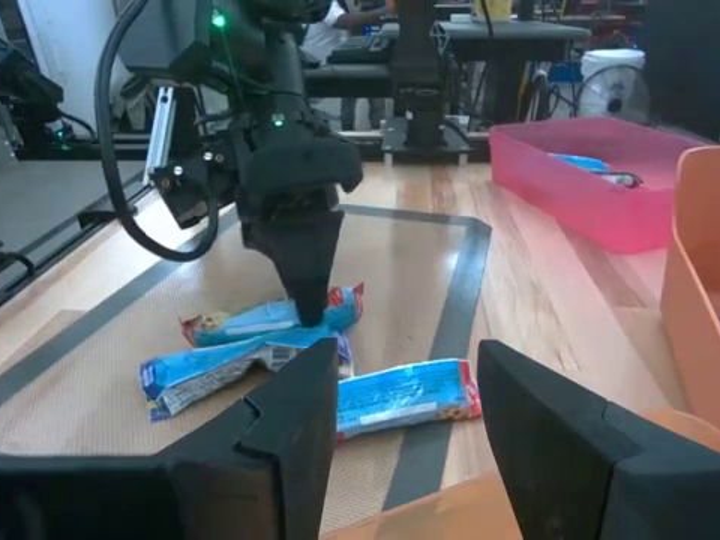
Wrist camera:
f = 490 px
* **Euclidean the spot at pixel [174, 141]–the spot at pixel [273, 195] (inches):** 20.7
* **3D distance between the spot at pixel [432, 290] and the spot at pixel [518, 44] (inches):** 36.7
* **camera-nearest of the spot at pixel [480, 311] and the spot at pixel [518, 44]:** spot at pixel [480, 311]
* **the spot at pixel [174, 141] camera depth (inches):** 29.1
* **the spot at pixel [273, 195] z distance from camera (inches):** 11.5
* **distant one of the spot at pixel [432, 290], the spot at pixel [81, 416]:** spot at pixel [432, 290]
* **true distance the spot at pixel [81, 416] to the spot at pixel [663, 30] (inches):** 181.7
